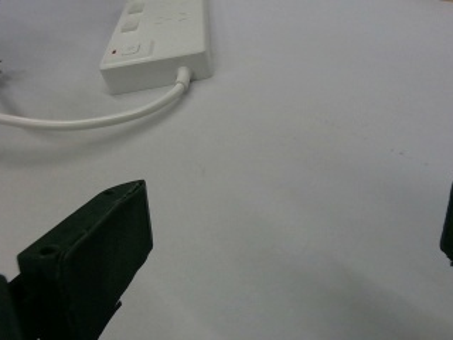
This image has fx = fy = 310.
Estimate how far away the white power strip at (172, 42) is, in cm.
26.2
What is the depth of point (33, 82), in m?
0.28
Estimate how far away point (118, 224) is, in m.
0.07
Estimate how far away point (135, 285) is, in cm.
14.1
